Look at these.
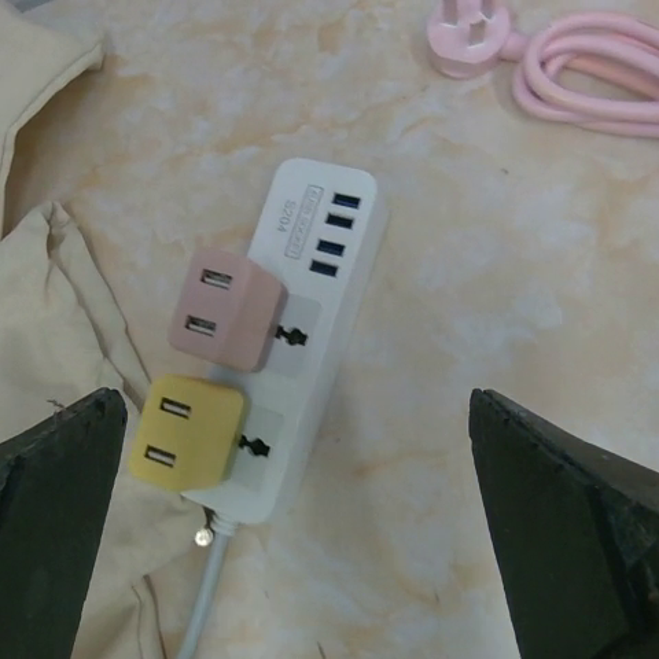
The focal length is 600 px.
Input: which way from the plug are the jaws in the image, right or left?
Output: right
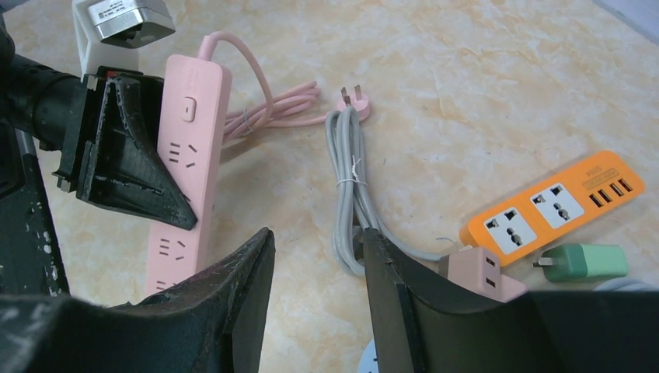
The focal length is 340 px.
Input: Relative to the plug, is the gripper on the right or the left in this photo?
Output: left
